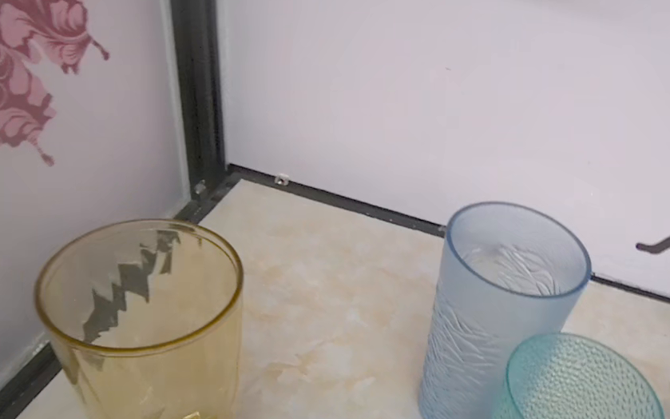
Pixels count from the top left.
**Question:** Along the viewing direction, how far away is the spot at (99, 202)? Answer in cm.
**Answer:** 49.7 centimetres

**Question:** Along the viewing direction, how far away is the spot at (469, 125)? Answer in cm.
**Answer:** 52.3 centimetres

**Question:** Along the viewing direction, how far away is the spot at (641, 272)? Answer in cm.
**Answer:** 51.6 centimetres

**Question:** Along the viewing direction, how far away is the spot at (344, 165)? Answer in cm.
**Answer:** 58.5 centimetres

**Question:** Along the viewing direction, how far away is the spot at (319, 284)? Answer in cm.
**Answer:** 46.5 centimetres

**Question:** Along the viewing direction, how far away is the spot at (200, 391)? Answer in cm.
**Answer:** 24.4 centimetres

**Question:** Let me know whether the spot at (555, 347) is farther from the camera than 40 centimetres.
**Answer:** no

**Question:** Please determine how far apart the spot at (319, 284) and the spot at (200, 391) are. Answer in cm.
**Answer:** 22.7 centimetres

